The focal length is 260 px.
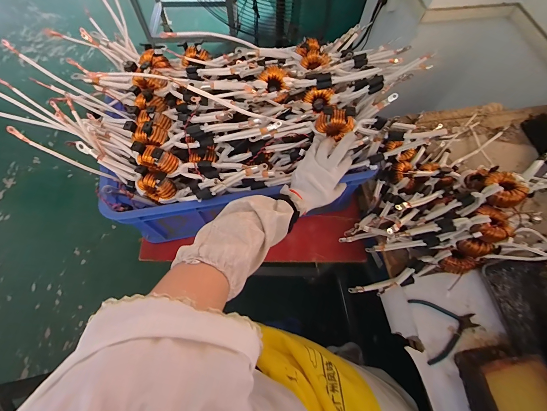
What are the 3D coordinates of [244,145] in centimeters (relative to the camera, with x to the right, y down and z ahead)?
(-6.6, -13.5, 58.2)

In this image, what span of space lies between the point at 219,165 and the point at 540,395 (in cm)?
73.4

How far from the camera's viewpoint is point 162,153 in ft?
1.678

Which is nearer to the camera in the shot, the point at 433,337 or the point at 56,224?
the point at 433,337

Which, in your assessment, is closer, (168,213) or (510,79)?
(168,213)

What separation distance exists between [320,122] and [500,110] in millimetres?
707

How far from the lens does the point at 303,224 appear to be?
733mm

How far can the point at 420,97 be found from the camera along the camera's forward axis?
1437mm

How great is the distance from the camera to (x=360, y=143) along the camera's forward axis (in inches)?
21.89

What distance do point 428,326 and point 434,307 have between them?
43mm

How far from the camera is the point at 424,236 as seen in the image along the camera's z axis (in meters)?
0.573

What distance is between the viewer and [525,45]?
0.994 m

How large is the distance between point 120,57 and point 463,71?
1421 mm

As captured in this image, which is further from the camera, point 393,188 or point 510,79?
point 510,79

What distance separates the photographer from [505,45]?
1.058 m

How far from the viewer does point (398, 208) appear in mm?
561

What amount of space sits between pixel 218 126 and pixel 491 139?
82.2 cm

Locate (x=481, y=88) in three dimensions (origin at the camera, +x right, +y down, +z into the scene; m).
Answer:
(0.919, -0.515, 1.141)

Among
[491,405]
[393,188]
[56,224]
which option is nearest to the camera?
[491,405]

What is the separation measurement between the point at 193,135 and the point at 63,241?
141.0cm

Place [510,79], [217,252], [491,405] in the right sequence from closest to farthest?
[217,252] → [491,405] → [510,79]

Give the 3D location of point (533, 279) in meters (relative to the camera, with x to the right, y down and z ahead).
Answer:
(0.619, 0.175, 0.613)

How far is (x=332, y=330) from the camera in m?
1.337
